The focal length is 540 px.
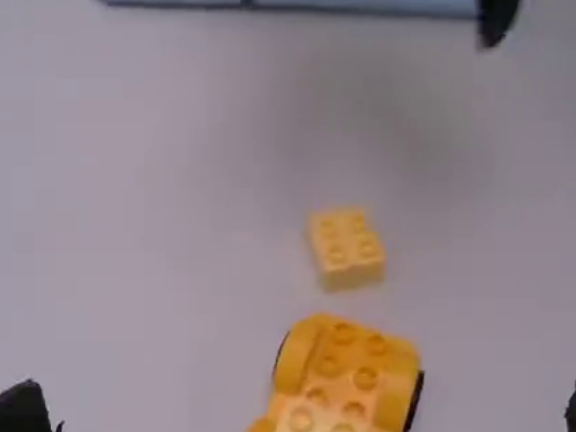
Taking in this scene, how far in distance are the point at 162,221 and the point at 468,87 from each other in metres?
0.235

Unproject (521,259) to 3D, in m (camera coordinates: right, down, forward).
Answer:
(0.125, 0.024, 0.282)

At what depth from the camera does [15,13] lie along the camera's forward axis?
47.5cm

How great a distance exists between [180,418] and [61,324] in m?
0.082

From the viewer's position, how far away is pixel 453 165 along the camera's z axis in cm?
33.0

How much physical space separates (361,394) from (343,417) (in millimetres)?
26

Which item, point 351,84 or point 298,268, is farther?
point 351,84

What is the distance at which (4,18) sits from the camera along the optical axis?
0.471 metres

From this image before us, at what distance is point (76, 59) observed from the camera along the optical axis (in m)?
0.423

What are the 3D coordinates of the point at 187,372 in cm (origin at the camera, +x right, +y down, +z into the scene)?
(-4.6, 7.2, 24.9)

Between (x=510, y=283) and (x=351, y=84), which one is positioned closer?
(x=510, y=283)

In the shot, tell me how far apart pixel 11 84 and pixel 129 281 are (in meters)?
0.219

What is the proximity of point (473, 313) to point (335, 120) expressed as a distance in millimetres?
163

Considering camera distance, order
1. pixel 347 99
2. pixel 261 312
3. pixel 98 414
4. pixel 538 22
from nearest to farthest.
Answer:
1. pixel 98 414
2. pixel 261 312
3. pixel 347 99
4. pixel 538 22

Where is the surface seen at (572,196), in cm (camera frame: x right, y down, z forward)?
(16.9, -1.1, 30.9)

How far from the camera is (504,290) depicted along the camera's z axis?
27.0 cm

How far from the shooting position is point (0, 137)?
14.35 inches

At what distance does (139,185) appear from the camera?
1.082 ft

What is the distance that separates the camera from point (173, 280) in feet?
0.928

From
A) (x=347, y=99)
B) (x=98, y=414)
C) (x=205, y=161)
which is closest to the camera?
(x=98, y=414)

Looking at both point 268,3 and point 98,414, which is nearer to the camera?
point 98,414

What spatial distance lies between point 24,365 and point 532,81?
37.0 centimetres

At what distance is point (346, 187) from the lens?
0.322 meters
